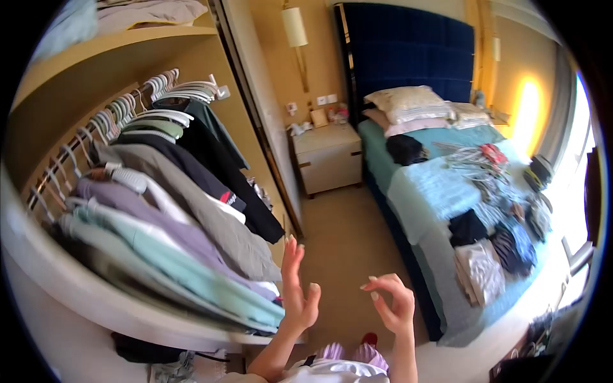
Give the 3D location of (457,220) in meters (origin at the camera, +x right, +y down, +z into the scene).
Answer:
(0.877, 0.132, 0.826)

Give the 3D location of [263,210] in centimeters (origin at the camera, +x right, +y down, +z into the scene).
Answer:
(-14.6, 6.0, 82.2)

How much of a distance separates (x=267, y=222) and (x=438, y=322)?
3.759ft

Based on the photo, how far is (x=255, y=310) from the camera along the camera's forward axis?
0.451 m

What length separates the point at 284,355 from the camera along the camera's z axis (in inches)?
11.94

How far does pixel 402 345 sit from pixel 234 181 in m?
0.730

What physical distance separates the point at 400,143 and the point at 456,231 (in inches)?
30.92

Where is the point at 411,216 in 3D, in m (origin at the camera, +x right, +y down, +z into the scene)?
(0.693, 0.123, 1.067)

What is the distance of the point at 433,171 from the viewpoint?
3.610 ft

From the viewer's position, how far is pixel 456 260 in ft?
2.263

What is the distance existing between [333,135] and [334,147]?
0.508ft

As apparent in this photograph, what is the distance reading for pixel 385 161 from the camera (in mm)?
1326

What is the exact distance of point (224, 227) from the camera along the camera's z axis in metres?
0.412

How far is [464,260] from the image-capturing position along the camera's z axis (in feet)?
2.101

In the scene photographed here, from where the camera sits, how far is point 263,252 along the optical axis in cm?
60.7

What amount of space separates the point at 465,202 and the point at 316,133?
55.04 inches

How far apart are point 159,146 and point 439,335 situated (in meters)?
1.509

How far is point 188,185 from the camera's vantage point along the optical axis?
370 millimetres
